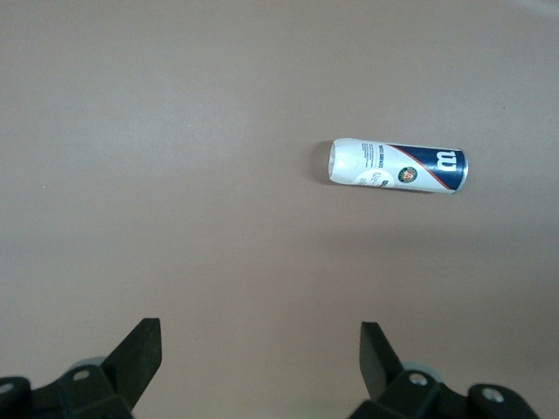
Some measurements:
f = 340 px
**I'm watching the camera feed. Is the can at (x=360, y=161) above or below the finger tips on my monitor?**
In the picture, the can at (x=360, y=161) is above the finger tips.

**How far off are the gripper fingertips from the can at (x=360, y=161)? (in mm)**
Looks like 415 millimetres.

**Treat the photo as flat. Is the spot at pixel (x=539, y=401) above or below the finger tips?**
In the photo, the spot at pixel (x=539, y=401) is below the finger tips.

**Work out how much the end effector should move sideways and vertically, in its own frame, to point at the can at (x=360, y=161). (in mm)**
You'd move 132 millimetres to the right and 110 millimetres up.

